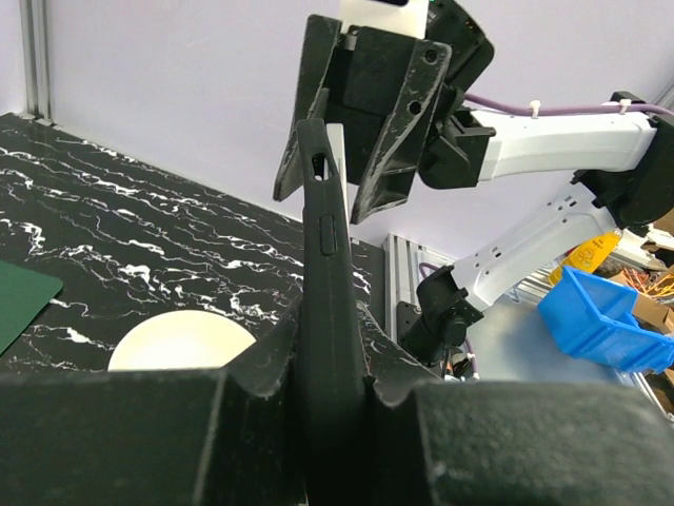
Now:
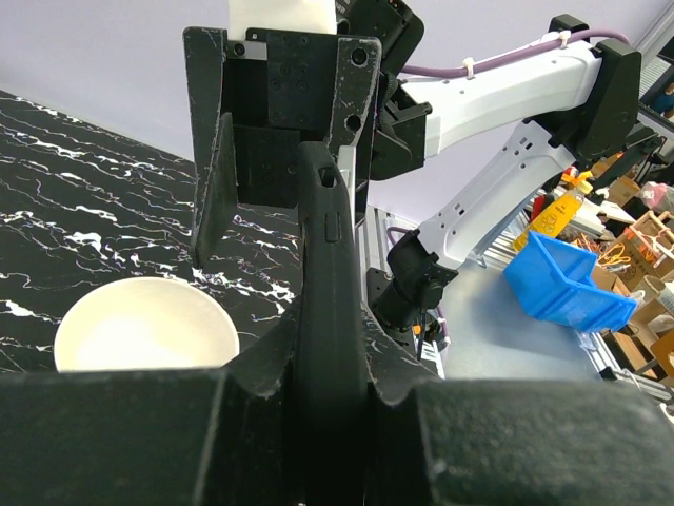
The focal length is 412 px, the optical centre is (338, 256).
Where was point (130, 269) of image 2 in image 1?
[174, 300]
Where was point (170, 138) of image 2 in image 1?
[212, 175]
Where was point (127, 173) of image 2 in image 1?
[175, 209]
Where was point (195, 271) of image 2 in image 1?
[233, 302]
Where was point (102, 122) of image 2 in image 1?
[155, 161]
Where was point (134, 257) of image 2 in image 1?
[178, 289]
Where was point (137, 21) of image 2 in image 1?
[189, 72]
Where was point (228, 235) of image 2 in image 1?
[264, 268]
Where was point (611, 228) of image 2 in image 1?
[662, 257]
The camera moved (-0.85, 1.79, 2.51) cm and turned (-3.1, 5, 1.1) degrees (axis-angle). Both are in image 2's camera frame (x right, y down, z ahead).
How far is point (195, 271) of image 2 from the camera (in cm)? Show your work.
Same point in image 1: (233, 302)
Lens distortion: small
With the camera's turn undone = (233, 302) rotated by (3.1, -5, -1.1) degrees = (195, 283)
Shift in y = 283 - 271 = 12 px
Pixels from centre = 283 - 256 = 27 px
Depth = (focal length · move down - pixels from centre · move ahead) / shift = (412 · 1.79 - 27 · 2.51) / 12 = (737.48 - 67.77) / 12 = 669.71 / 12 = 55.8 cm
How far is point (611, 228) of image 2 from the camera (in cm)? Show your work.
Same point in image 1: (662, 257)
Lens distortion: small
With the camera's turn undone = (662, 257) rotated by (3.1, -5, -1.1) degrees = (608, 230)
Shift in x = 608 - 611 = -3 px, too small to triangulate
Estimated depth ≈ 352.2 cm
